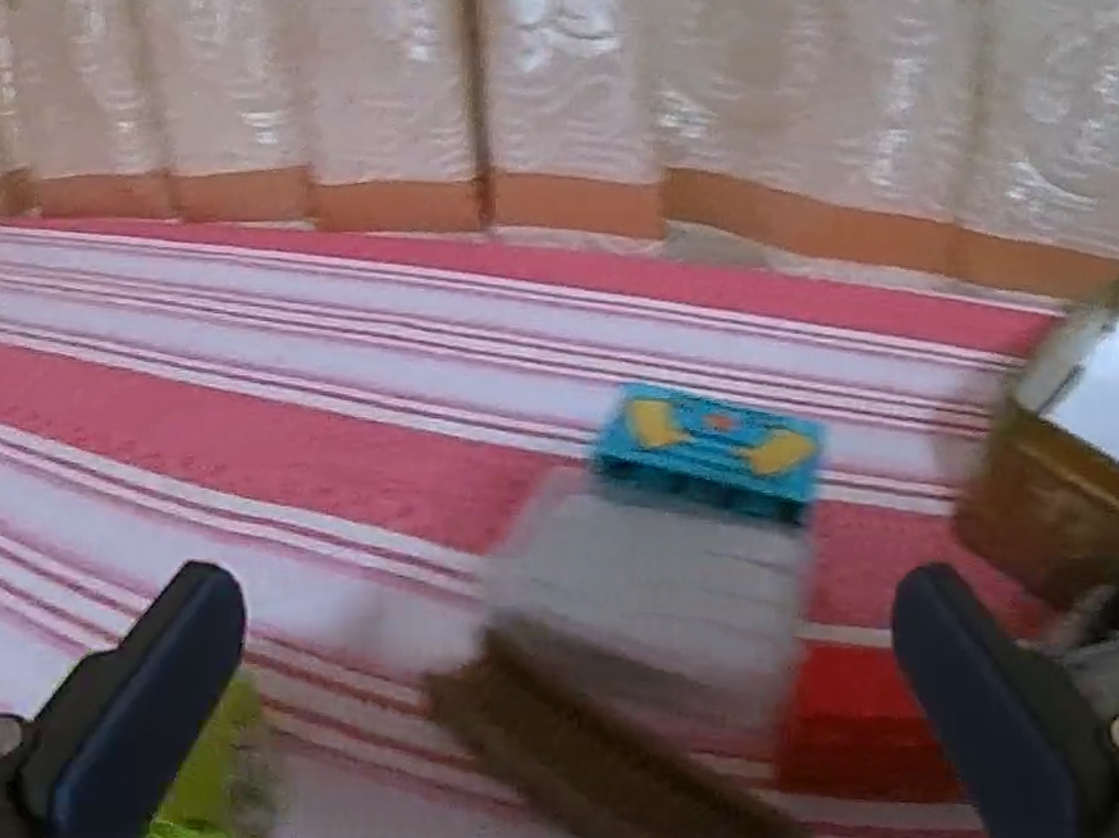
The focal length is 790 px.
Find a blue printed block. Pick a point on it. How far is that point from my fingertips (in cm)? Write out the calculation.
Where the fingertips would meet: pixel (563, 550), depth ≈ 13.1 cm
Blue printed block: pixel (676, 444), depth ≈ 21.9 cm
Ahead = object depth - fingertip depth = 21.9 - 13.1 = 8.8 cm
Right of the fingertips ≈ 3.2 cm
Down from the fingertips ≈ -0.7 cm
Total distance = √(ahead² + right² + down²) = √(8.8² + 3.2² + (-0.7)²) = 9.4 cm
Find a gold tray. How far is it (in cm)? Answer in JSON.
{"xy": [1060, 513], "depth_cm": 19.3}
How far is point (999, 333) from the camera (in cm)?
34.8
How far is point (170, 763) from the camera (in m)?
0.076
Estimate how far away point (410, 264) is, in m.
0.383
